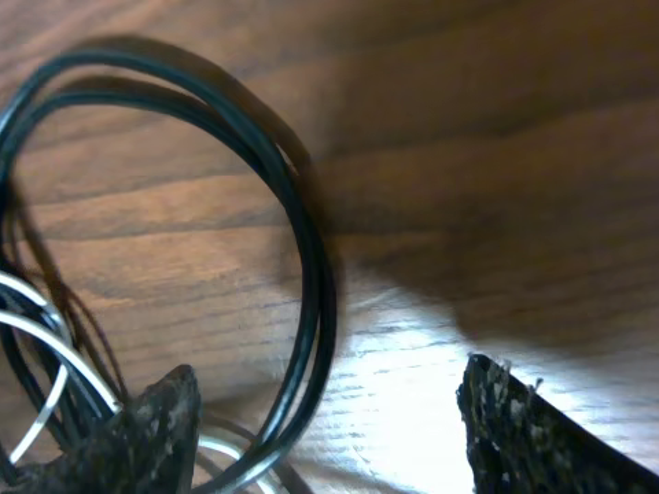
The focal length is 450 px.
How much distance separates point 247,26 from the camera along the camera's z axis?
11.7cm

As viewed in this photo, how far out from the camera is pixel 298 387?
12.7 cm

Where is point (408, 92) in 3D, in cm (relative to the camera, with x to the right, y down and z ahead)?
(1.9, -3.7, 10.7)

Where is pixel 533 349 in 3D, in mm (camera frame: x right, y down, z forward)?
(49, 25, 108)

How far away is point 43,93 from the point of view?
14.3 cm

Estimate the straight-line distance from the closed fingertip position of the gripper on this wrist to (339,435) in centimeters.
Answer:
4.1

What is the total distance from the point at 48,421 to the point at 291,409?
0.10 meters

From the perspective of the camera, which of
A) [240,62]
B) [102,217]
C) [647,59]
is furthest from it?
[102,217]

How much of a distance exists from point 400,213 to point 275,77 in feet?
0.16

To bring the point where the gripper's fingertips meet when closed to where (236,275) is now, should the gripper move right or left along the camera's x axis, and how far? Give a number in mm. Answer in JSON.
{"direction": "left", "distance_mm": 25}

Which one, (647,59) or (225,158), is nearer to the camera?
(647,59)

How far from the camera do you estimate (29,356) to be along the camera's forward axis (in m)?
0.17

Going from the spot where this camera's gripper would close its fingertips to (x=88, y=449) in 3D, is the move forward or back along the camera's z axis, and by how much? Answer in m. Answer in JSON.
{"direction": "back", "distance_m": 0.030}

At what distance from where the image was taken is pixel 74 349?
15.9 centimetres

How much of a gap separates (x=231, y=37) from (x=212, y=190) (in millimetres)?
42

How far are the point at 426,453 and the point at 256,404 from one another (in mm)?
52

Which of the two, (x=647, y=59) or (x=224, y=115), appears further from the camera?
(x=224, y=115)

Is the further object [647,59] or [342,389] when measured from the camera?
[342,389]

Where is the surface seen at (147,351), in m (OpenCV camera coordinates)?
(-0.061, 0.035, 0.148)

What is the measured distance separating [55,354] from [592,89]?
179 millimetres

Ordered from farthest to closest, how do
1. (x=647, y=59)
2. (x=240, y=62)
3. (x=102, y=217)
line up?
(x=102, y=217) → (x=240, y=62) → (x=647, y=59)

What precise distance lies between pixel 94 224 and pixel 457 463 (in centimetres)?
13.3

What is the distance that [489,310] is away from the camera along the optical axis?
0.359 feet

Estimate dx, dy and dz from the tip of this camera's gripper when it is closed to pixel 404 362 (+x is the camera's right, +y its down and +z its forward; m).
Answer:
(0.022, -0.004, 0.024)

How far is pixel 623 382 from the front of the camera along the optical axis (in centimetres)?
10.3

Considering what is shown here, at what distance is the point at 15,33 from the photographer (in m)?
0.14

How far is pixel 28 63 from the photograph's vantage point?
0.14 meters
